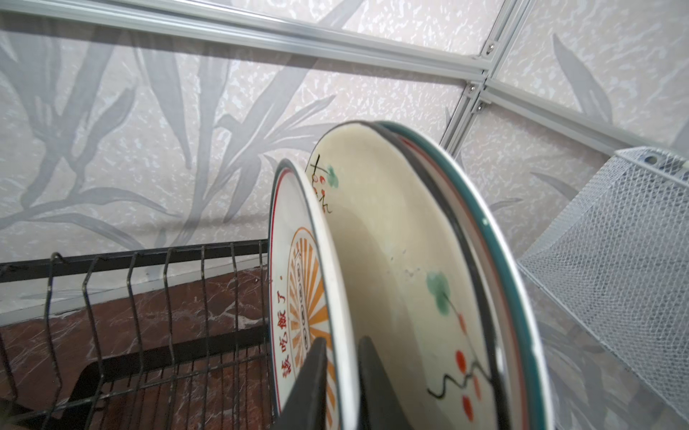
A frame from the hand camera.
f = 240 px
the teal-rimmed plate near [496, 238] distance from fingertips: 7 cm
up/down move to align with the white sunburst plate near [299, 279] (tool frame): 3 cm down
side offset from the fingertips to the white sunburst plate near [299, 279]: 3 cm to the left
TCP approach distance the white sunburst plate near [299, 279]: 7 cm
